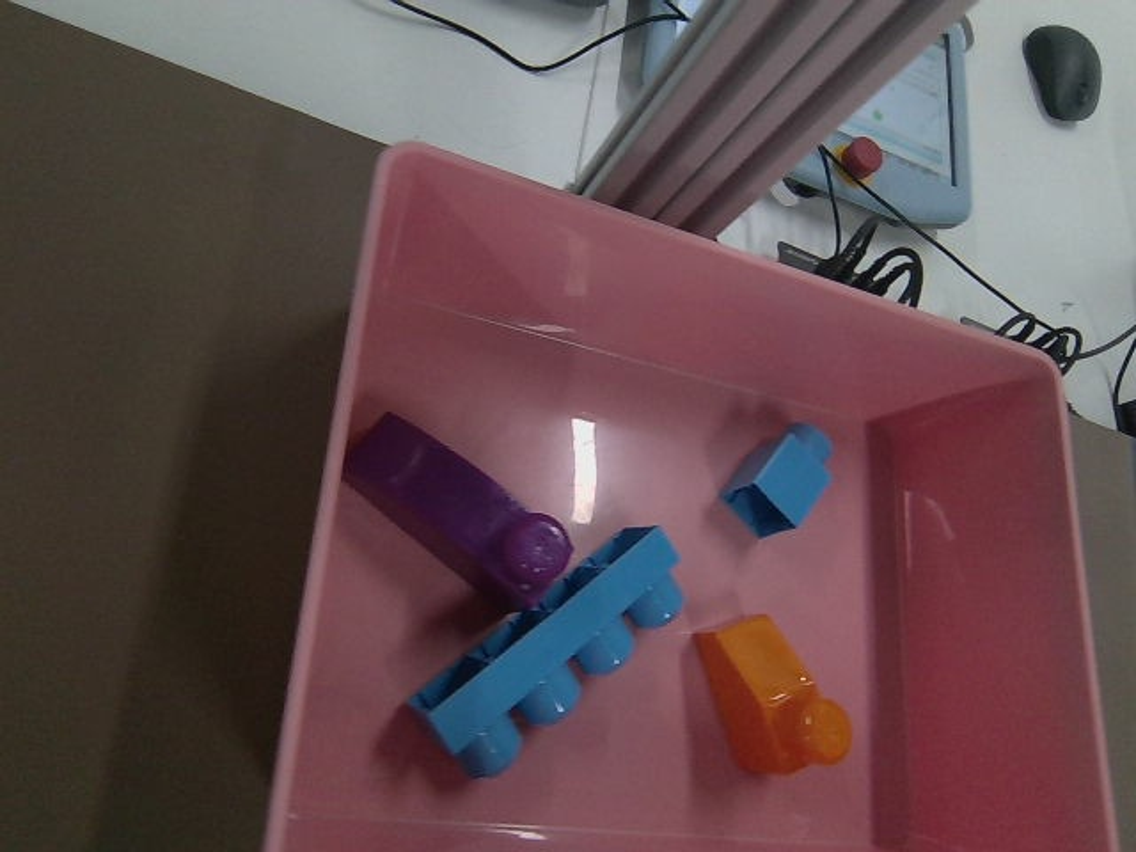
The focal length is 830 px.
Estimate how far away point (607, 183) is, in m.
0.36
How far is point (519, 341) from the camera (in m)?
0.40
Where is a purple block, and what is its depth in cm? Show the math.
Position in the image: (506, 549)
Edge pixels: (355, 445), (554, 579)
Size in pixels = √((554 − 355)² + (579 − 445)²) = 240 px
True size ≈ 9.7 cm
Depth = focal length × true size ÷ size in pixels = 830 × 9.7 ÷ 240 = 33.5 cm
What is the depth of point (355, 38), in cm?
53.9
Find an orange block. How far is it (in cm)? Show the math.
Position in the image: (783, 728)
Edge pixels: (750, 617), (800, 767)
Size in pixels = √((800 − 750)² + (767 − 617)²) = 158 px
True size ≈ 6.7 cm
Depth = focal length × true size ÷ size in pixels = 830 × 6.7 ÷ 158 = 35.2 cm
